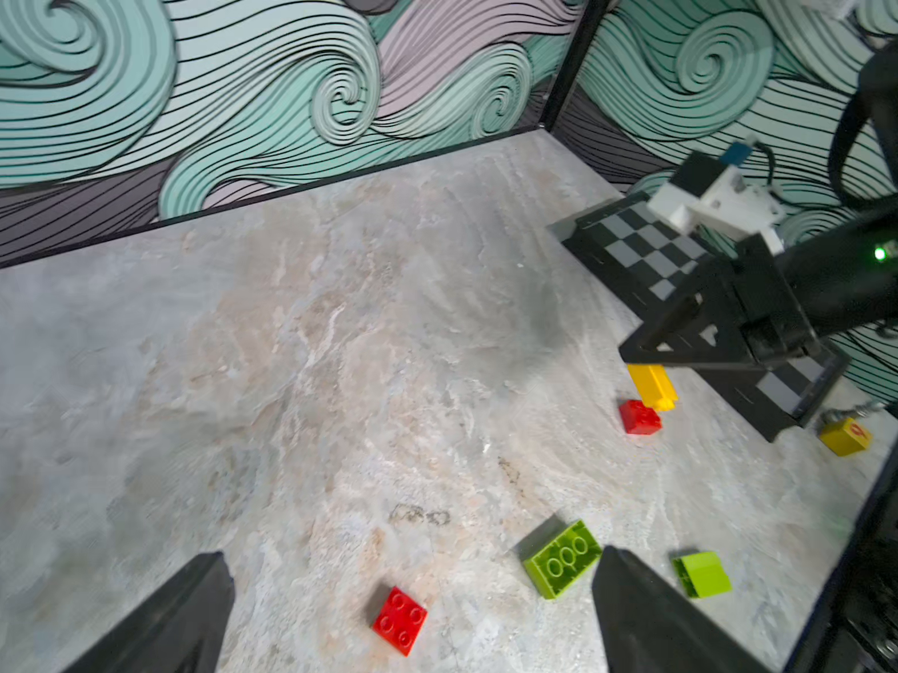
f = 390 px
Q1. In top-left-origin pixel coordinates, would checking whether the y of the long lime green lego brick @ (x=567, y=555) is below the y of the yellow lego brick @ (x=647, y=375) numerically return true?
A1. No

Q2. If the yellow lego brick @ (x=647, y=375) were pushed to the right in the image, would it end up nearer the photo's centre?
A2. No

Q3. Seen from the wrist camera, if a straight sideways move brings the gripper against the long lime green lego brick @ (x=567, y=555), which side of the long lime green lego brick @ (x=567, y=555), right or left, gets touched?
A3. Left

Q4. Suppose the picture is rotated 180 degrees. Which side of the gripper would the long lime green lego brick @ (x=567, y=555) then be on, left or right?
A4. Left

